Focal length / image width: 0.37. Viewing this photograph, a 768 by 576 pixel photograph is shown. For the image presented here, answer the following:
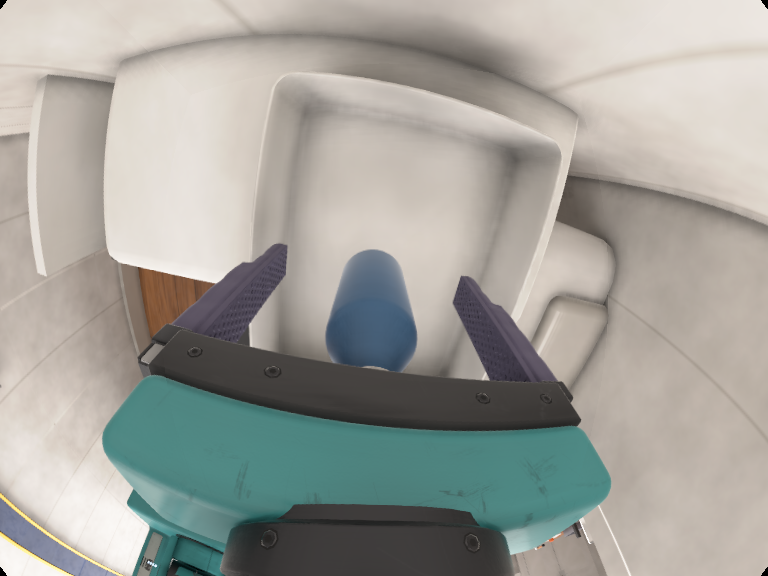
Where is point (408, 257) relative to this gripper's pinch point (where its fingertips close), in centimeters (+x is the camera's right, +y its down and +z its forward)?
(3.2, -2.1, 7.5)

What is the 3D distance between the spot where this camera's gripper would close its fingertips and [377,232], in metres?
0.078

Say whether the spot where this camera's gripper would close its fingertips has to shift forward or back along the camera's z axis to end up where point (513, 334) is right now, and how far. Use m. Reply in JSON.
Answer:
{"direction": "back", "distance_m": 0.072}

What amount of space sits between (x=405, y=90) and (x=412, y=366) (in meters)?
0.290

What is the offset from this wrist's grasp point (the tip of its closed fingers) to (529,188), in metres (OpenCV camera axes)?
(0.135, -0.077, 0.009)

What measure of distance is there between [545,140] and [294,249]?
24.8 cm

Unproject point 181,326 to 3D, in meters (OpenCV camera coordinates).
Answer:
(-0.076, 0.015, 0.089)

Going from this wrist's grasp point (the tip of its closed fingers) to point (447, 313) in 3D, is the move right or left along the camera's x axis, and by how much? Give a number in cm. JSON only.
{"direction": "right", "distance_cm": 7.8}

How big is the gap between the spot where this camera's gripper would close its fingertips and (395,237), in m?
0.080

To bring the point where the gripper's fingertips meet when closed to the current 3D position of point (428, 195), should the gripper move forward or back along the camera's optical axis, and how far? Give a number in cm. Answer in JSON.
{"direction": "forward", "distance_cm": 5.1}

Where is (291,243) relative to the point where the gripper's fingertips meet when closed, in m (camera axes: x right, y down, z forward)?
(-0.085, -0.035, 0.066)

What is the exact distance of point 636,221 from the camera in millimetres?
382

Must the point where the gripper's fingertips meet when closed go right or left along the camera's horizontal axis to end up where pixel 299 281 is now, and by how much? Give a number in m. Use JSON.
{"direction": "left", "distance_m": 0.080}

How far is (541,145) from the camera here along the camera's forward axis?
0.188 metres

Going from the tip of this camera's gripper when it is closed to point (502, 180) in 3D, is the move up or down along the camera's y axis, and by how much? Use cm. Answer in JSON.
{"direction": "up", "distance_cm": 9.7}

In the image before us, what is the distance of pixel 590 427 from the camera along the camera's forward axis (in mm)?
411

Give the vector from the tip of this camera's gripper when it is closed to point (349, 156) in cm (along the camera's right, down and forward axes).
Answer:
(-2.4, -11.1, 3.4)

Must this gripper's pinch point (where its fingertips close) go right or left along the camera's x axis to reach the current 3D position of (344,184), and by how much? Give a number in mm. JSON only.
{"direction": "left", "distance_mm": 29}

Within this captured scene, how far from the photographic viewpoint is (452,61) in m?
0.208

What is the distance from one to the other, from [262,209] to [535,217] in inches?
8.50
